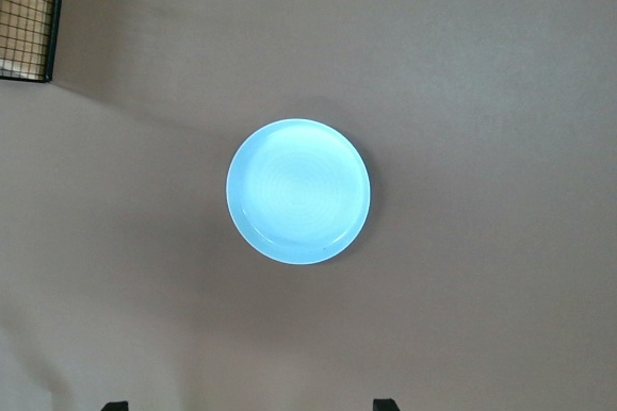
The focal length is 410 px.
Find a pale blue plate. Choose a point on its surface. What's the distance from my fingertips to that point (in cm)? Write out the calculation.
Where the fingertips would meet: pixel (251, 407), depth ≈ 16.4 cm
Pale blue plate: pixel (298, 186), depth ≈ 52.8 cm
Ahead = object depth - fingertip depth = 52.8 - 16.4 = 36.4 cm
Right of the fingertips ≈ 3.7 cm
Down from the fingertips ≈ -15.0 cm
Distance = √(ahead² + right² + down²) = √(36.4² + 3.7² + (-15.0)²) = 39.5 cm
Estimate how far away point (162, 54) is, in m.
0.518
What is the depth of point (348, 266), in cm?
54.8
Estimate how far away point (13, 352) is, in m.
0.765
